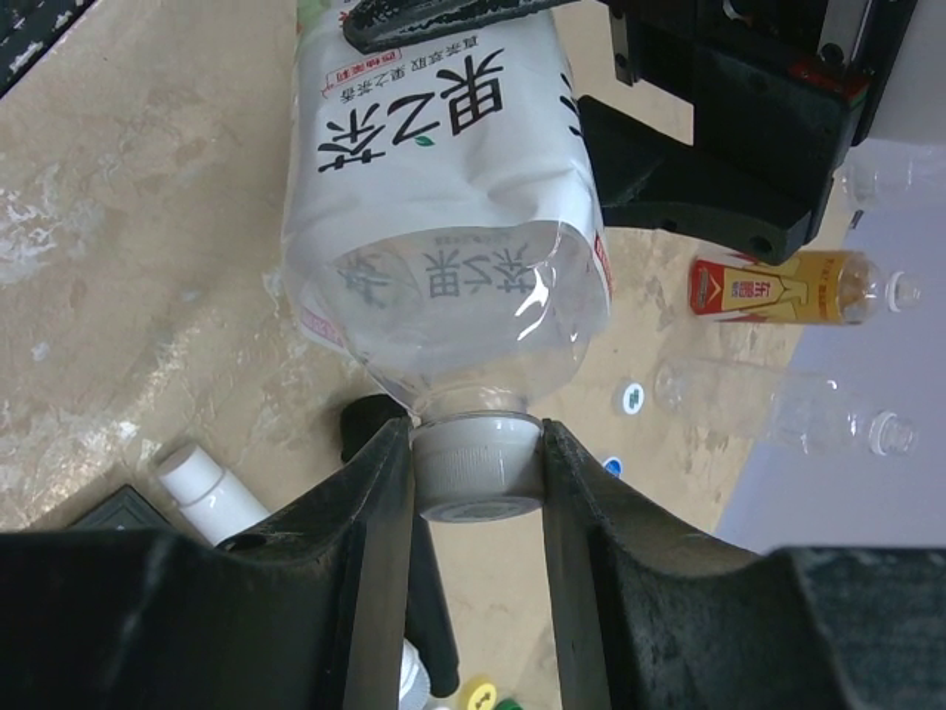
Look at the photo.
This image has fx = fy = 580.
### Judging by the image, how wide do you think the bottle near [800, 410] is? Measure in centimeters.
5.7 centimeters

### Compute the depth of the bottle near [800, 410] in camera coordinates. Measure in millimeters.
447 millimeters

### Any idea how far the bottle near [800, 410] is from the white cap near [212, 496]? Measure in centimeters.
41.4 centimeters

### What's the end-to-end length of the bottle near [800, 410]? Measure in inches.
8.2 inches

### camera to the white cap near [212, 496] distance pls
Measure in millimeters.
300 millimeters

